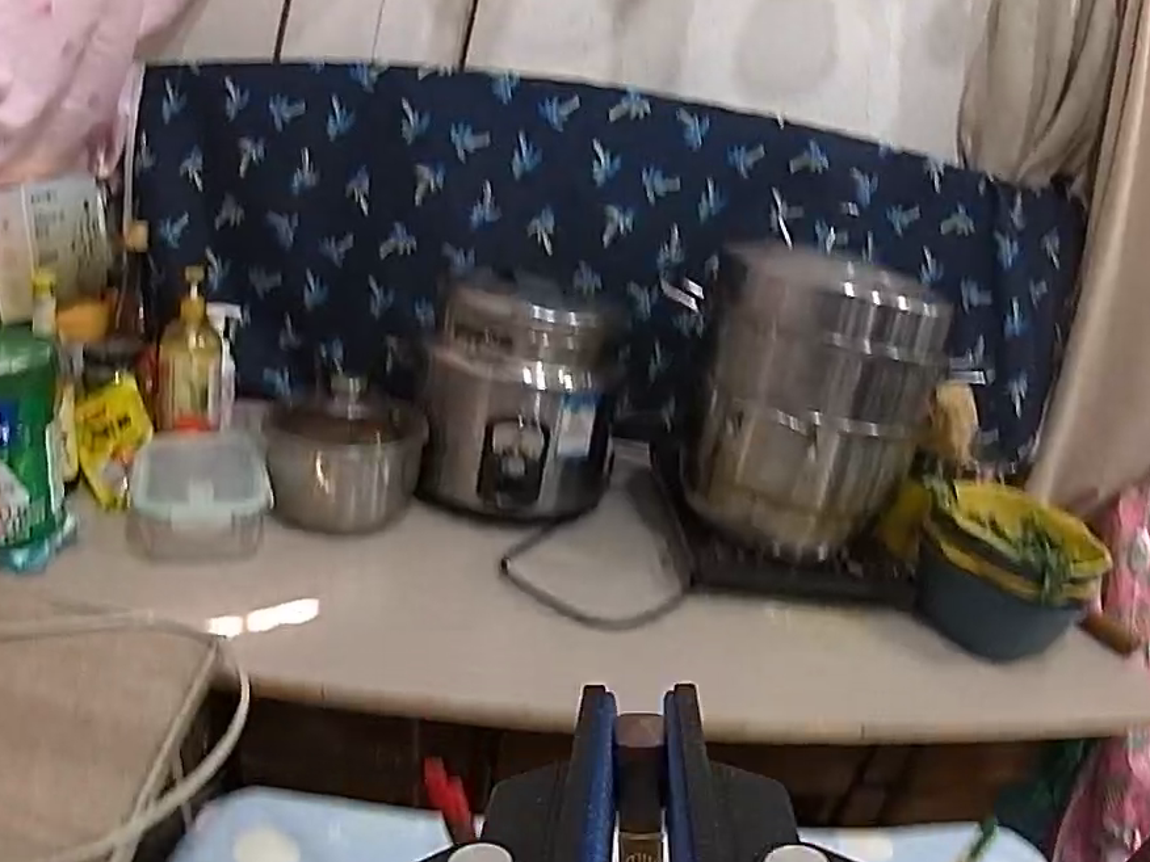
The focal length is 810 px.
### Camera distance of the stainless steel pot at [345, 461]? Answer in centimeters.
79.6 cm

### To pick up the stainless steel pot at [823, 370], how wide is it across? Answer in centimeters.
24.5 cm

